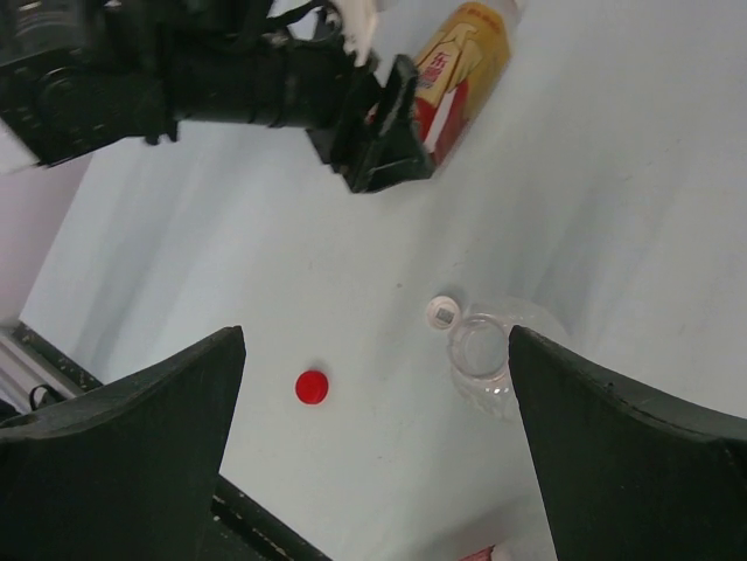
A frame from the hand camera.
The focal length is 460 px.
Q: Someone meant to say 'the right one' of the white cap at pixel (442,311) and the red cap at pixel (312,387), as the camera sees them, but said 'the left one' by mistake. Which did they intend, the red cap at pixel (312,387) or the white cap at pixel (442,311)?
A: the white cap
Q: In a left-right mirrored copy of the photo, which side of the white cap at pixel (442,311) is the red cap at pixel (312,387) on, left or right?
A: right
